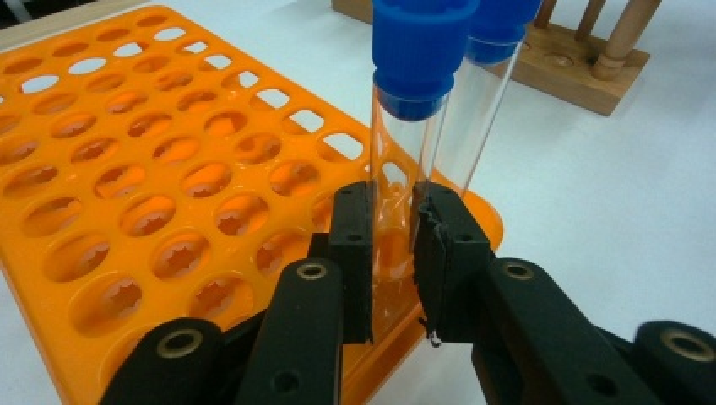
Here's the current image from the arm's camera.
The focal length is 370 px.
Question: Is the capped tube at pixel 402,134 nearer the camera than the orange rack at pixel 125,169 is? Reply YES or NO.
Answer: YES

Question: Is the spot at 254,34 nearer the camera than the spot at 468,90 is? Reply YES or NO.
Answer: NO

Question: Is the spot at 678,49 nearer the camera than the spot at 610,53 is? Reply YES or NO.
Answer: NO

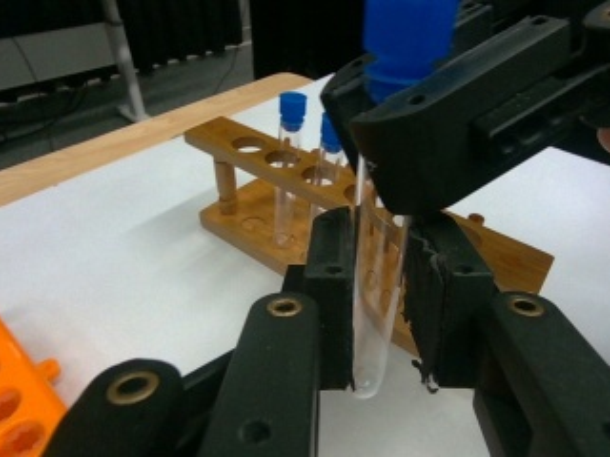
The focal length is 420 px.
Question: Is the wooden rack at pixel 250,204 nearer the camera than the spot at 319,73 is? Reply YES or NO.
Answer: YES

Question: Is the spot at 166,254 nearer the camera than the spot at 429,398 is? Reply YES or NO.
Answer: NO

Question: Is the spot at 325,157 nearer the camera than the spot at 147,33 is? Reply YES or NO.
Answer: YES

